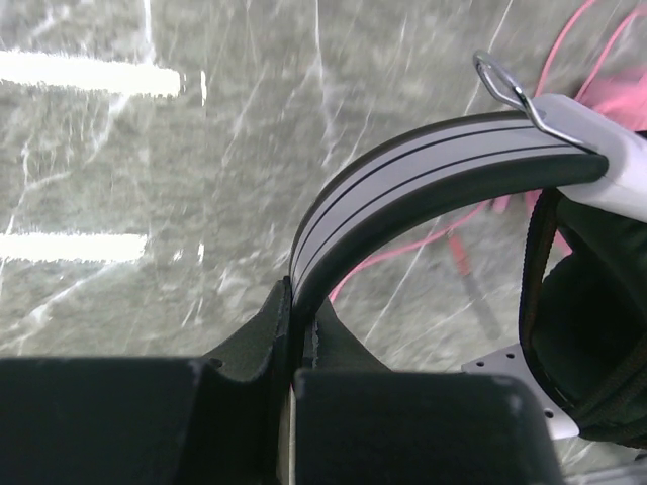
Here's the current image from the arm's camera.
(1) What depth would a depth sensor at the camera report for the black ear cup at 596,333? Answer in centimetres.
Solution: 16.2 cm
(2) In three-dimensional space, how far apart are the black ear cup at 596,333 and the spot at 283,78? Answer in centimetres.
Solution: 23.8 cm
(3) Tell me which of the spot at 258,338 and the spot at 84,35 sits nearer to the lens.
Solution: the spot at 258,338
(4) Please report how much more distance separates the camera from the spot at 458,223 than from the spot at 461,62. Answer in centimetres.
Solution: 4.8 cm
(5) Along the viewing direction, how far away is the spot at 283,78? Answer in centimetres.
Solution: 27.7 cm
